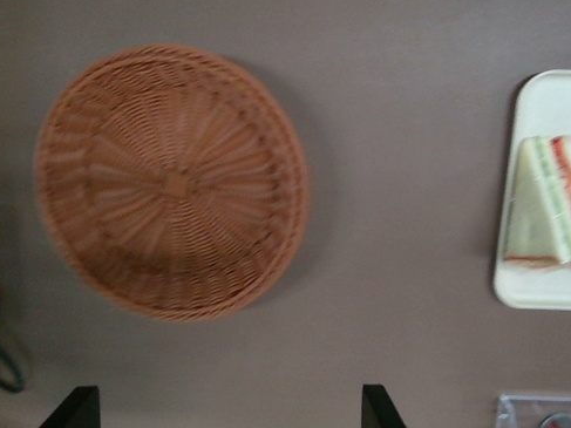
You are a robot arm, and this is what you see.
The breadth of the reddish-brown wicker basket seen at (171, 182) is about 29.0cm.
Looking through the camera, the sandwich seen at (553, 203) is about 45.5cm away.
